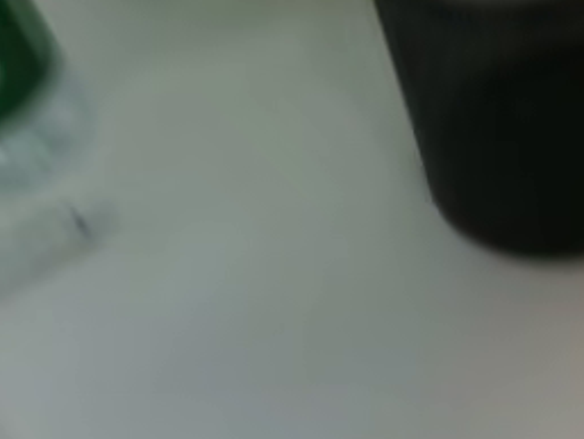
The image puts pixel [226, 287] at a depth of 397 millimeters.
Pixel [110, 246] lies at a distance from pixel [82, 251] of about 9 millimeters.
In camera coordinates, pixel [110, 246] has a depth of 418 millimeters.
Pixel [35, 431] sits 383 millimeters from the camera.
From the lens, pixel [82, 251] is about 420 millimeters away.
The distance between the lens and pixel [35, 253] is 416 millimeters.
